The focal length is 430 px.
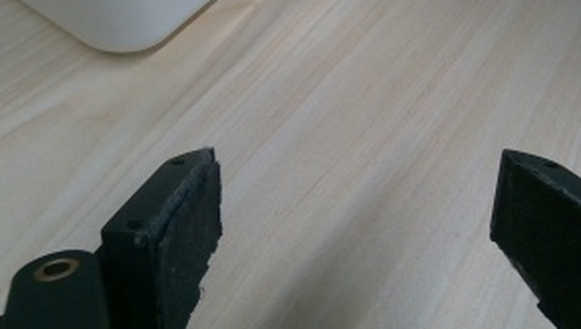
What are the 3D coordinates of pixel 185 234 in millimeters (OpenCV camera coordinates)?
(-19, 13, 80)

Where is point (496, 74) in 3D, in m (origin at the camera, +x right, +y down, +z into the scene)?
(0.096, -0.042, 0.191)

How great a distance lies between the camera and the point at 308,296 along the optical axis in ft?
0.47

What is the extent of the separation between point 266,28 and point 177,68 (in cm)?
4.4

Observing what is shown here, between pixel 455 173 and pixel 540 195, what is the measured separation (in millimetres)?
90

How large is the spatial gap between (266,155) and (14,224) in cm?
8.7

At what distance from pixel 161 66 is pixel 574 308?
0.16 meters

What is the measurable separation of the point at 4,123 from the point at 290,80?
0.11 meters

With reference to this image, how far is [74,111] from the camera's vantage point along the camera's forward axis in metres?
0.17

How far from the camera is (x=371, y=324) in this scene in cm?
14.1

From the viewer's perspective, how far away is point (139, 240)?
69 mm

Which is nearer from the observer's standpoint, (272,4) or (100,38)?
(100,38)

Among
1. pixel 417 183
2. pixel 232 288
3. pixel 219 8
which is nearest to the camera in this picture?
pixel 232 288

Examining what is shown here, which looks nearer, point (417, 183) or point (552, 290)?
point (552, 290)

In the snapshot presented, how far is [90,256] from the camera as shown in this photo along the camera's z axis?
72 millimetres

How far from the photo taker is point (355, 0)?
20.5cm

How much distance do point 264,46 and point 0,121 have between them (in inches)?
4.11

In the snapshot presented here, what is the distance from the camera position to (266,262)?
0.15 m

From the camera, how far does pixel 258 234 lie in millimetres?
152

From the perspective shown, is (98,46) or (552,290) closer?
(552,290)

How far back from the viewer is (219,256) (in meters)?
0.15

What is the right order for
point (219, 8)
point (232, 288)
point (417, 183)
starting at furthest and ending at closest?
point (219, 8), point (417, 183), point (232, 288)

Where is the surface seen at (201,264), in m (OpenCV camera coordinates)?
(-0.018, 0.020, 0.090)
